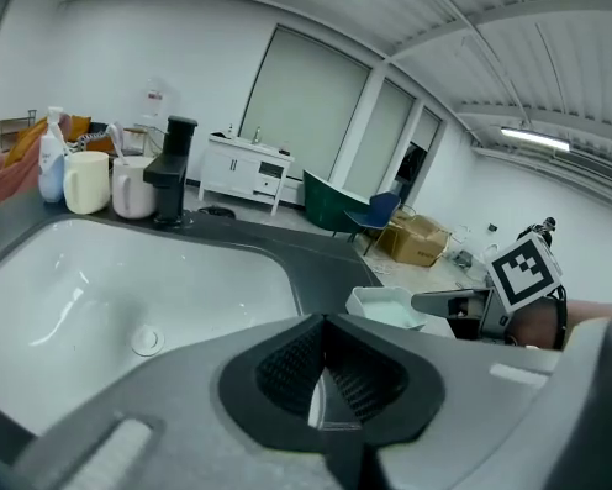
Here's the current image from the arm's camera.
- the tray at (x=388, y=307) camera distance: 280mm
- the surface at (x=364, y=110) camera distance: 2395mm
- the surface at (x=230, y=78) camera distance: 1834mm
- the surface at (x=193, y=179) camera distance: 2368mm
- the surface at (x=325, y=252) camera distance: 389mm
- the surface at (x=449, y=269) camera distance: 2923mm
